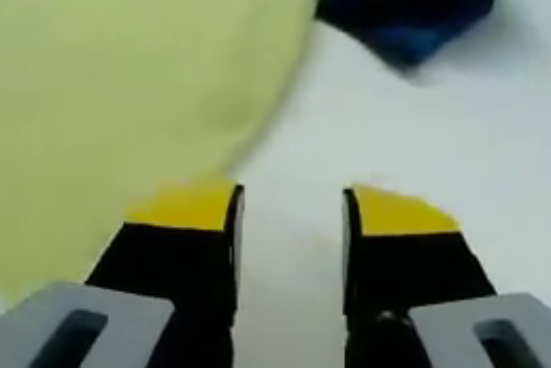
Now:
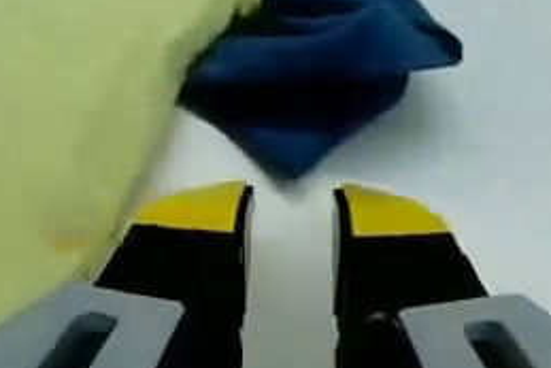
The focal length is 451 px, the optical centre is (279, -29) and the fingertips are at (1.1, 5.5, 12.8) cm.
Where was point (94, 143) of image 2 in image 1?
[238, 58]
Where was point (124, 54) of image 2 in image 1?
out of view
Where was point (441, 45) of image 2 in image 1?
out of view
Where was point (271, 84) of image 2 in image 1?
out of view
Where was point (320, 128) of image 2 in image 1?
[434, 26]
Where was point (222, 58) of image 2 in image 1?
out of view
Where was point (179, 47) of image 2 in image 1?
out of view
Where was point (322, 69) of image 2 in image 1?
out of view
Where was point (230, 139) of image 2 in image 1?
[360, 42]
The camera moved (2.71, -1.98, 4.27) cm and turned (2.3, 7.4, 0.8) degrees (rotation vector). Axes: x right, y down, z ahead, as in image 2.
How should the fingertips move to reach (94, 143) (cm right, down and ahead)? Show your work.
In image 1: (238, 58)
Lens distortion: too large to triangulate
Estimated depth ≈ 13.4 cm
Right of the camera ≈ -6.2 cm
Down from the camera ≈ 5.8 cm
Offset = (right, down, depth) - fingertips = (-6.2, 5.8, 13.4) - (1.1, 5.5, 12.8) = (-7.3, 0.3, 0.6) cm
Between the fingers? no
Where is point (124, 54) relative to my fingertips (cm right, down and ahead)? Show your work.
In image 1: out of view, so can't triangulate
Estimated depth ≈ 16.1 cm
Right of the camera ≈ -5.9 cm
Down from the camera ≈ 3.1 cm
Offset = (right, down, depth) - fingertips = (-5.9, 3.1, 16.1) - (1.1, 5.5, 12.8) = (-7.0, -2.4, 3.3) cm
Between the fingers? no
